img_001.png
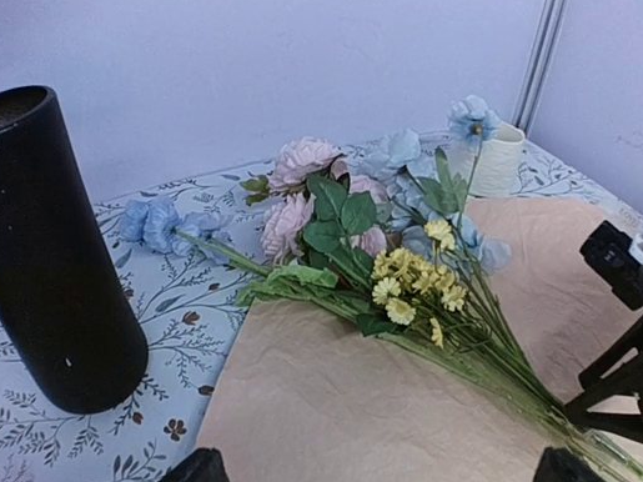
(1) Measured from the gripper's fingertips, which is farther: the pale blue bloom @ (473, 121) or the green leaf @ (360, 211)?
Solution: the pale blue bloom
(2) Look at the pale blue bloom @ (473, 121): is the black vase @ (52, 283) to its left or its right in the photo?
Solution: left
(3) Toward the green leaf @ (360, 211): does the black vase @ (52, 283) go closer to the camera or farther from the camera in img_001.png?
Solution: farther
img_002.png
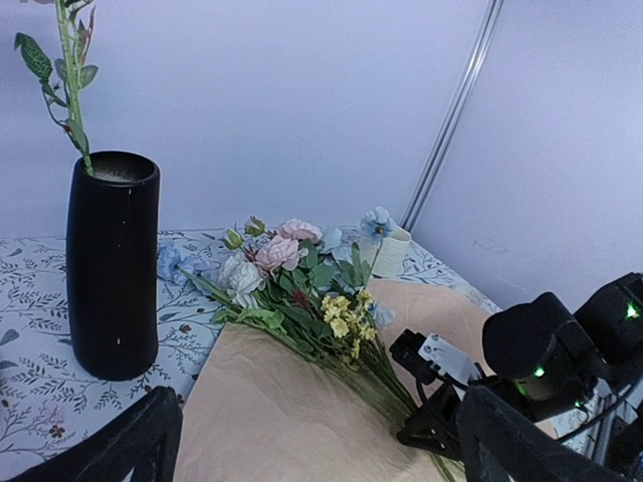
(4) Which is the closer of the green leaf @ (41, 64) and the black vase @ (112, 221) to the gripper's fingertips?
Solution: the black vase
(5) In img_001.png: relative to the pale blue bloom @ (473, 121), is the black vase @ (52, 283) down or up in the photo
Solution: down
